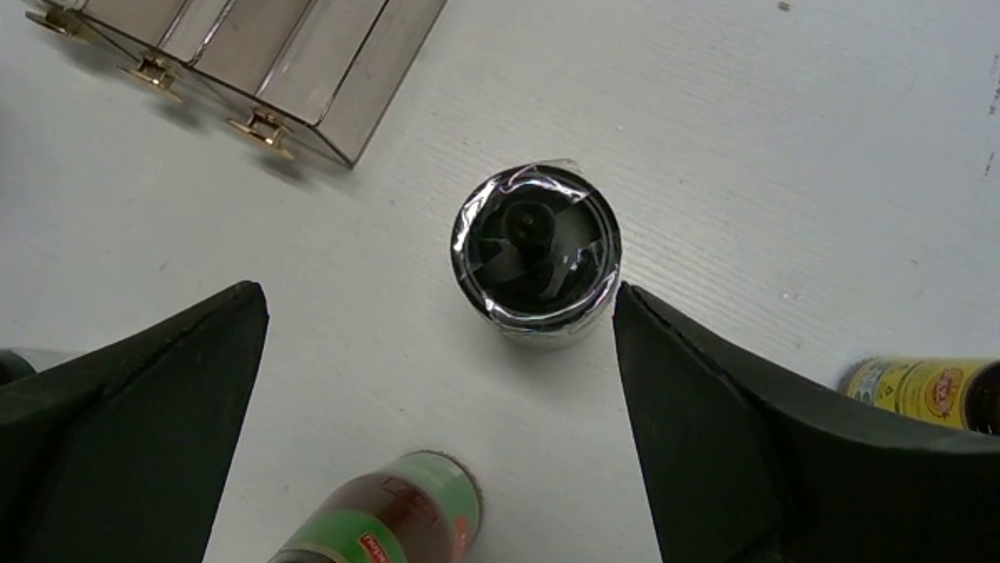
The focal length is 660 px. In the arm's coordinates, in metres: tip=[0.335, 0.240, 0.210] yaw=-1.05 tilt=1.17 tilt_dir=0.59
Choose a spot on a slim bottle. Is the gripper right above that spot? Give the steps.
Slim bottle: at (374, 555)
Where the gripper would land: (518, 362)
Offset right in the image ~ -0.029 m
Offset up in the image ~ -0.065 m
Image right, in the arm's axes = (cos(yaw), sin(yaw)) = (cos(-1.05), sin(-1.05)) = (0.498, -0.867)
Image up, in the arm's axes = (-sin(yaw), cos(yaw)) = (0.867, 0.498)
Move = offset right * image right + offset up * image up = -0.029 * (0.498, -0.867) + (-0.065) * (0.867, 0.498) = (-0.071, -0.007) m
Target = tip + move = (0.335, 0.240) + (-0.071, -0.007) = (0.264, 0.233) m
Length of the move = sqrt((-0.071)**2 + (-0.007)**2) = 0.071 m
Lined up (within 0.02 m)? 0.071 >= 0.02, so no
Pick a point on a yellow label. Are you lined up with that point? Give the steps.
Yellow label: at (927, 391)
Where the gripper would land: (518, 362)
Offset right in the image ~ 0.154 m
Offset up in the image ~ -0.017 m
Image right, in the arm's axes = (cos(yaw), sin(yaw)) = (cos(-1.05), sin(-1.05)) = (0.498, -0.867)
Image up, in the arm's axes = (-sin(yaw), cos(yaw)) = (0.867, 0.498)
Move = offset right * image right + offset up * image up = 0.154 * (0.498, -0.867) + (-0.017) * (0.867, 0.498) = (0.062, -0.142) m
Target = tip + move = (0.335, 0.240) + (0.062, -0.142) = (0.397, 0.098) m
Length of the move = sqrt(0.062**2 + (-0.142)**2) = 0.155 m
Lined up (within 0.02 m)? 0.155 >= 0.02, so no
